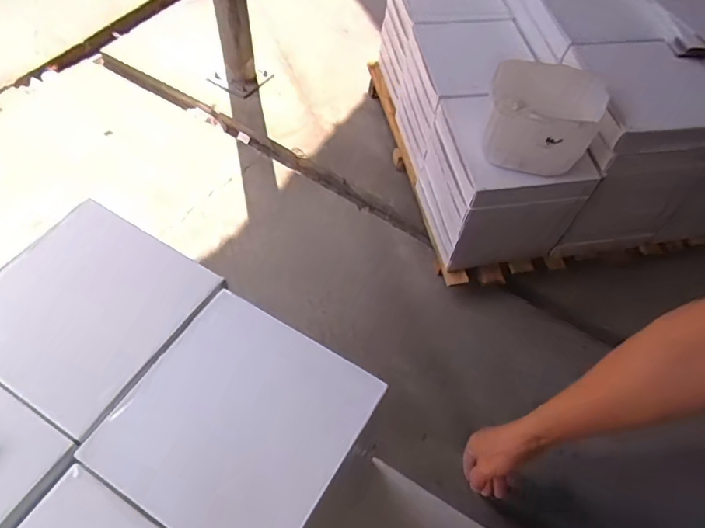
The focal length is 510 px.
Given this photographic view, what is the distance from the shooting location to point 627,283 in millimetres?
1554

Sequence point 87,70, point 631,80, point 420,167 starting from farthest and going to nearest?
point 87,70 > point 420,167 > point 631,80

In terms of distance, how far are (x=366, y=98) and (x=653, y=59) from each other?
103.4 cm

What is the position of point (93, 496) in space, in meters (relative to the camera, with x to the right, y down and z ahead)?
(-0.344, 0.310, 0.684)

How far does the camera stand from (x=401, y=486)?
43.91 inches

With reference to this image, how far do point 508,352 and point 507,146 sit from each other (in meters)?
0.59

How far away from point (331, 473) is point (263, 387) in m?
0.16

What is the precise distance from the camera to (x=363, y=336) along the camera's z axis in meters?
1.48

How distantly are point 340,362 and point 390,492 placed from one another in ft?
1.55

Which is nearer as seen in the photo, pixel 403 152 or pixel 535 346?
pixel 535 346

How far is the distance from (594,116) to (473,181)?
34.4cm

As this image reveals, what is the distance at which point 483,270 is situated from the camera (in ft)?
4.96

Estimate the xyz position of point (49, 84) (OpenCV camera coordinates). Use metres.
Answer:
(-1.245, -0.739, 2.111)

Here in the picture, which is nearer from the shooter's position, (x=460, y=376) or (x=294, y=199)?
(x=460, y=376)

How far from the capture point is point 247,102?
78.30 inches

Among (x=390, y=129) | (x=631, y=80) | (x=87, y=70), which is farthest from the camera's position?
(x=87, y=70)

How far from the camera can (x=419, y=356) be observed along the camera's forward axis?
1.46 meters

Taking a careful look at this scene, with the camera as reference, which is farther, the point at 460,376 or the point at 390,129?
the point at 390,129

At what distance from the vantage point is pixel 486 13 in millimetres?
1624

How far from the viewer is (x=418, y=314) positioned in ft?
4.93

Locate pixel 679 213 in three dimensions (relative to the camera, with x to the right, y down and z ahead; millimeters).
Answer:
(981, -153, 1542)

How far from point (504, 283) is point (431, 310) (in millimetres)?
233

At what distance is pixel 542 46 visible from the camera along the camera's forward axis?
5.398 feet
